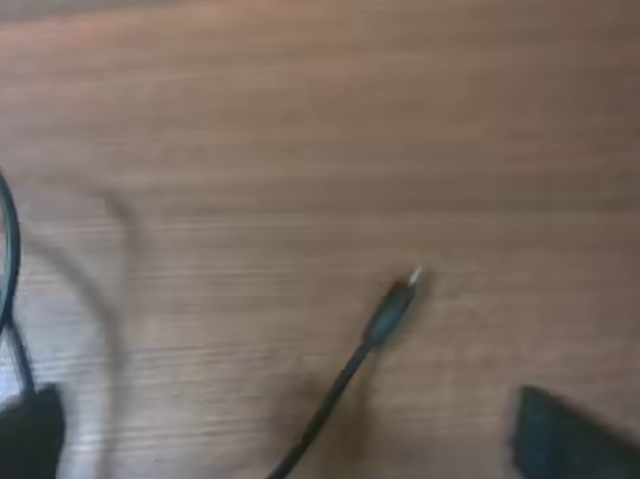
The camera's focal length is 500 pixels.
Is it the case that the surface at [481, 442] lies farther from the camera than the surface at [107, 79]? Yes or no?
no
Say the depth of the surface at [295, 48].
around 19.6 centimeters
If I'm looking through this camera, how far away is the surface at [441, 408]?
around 14.6 centimeters
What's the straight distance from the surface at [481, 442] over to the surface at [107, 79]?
around 18.4 centimeters
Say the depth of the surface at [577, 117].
around 18.1 centimeters
